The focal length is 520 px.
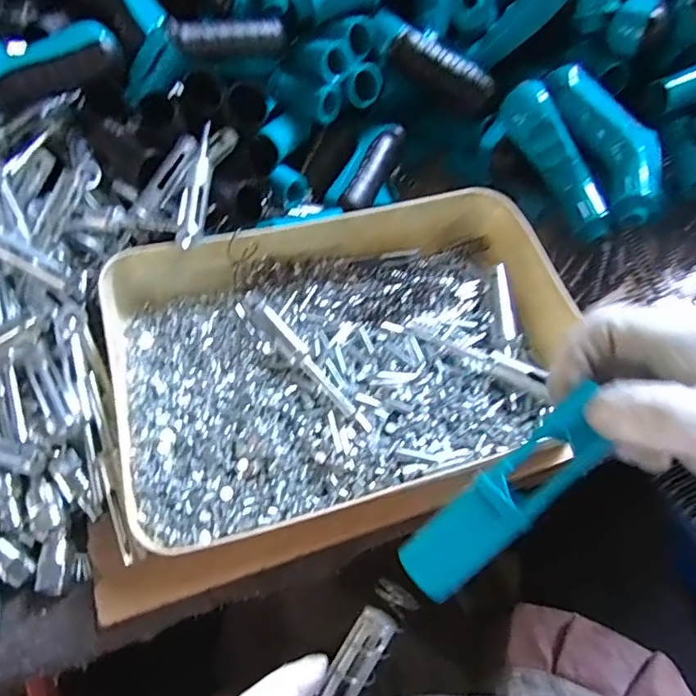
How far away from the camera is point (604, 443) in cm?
22.6

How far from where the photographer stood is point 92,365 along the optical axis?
35.6 centimetres

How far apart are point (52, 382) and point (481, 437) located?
291mm

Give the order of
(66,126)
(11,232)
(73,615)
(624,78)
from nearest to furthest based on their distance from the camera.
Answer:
(73,615) → (11,232) → (66,126) → (624,78)

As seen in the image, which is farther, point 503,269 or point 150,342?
point 503,269

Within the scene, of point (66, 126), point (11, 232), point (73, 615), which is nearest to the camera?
point (73, 615)

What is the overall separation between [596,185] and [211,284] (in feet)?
1.110

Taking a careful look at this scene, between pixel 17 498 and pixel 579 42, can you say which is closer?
pixel 17 498

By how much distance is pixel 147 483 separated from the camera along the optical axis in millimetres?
311

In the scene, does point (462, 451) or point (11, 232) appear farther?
point (11, 232)

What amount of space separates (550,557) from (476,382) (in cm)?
42.6

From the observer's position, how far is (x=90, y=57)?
0.423 m

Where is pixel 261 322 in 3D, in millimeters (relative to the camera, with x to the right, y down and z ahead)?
(-68, -16, 403)

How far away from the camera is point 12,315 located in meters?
0.365

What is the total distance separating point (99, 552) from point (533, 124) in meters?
0.464

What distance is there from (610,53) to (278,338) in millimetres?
389

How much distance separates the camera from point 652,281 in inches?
18.92

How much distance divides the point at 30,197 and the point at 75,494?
0.247 meters

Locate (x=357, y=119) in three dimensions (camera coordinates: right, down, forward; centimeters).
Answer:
(0.6, -20.5, 52.1)

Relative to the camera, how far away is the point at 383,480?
0.320m

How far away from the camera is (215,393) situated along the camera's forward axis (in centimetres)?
36.2

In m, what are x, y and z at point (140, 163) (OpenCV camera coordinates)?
(-0.165, -0.141, 0.422)

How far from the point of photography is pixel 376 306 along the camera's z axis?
0.422 m
